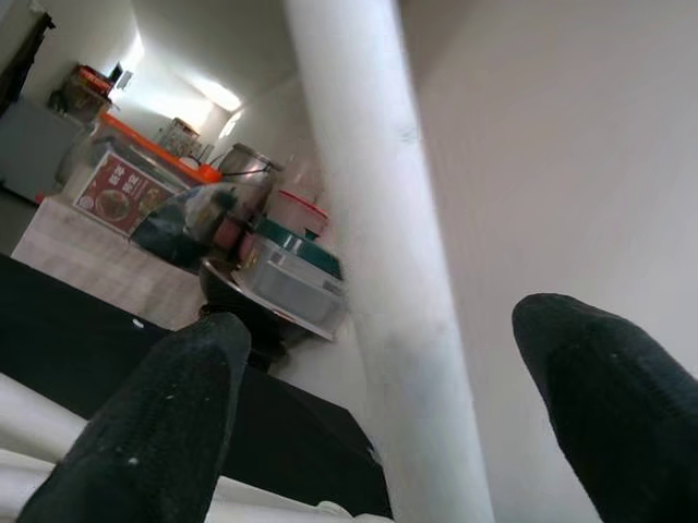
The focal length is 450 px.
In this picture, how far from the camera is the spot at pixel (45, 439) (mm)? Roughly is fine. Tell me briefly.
It's about 334 mm away.
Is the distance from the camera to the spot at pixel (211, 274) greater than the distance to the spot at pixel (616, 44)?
yes
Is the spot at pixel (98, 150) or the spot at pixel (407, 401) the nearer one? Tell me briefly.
The spot at pixel (407, 401) is closer to the camera.
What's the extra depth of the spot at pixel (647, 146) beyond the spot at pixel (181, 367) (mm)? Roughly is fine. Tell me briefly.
It's 723 mm farther away.
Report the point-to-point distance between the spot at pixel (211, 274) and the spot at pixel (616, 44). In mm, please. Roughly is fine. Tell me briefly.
About 1014 mm.
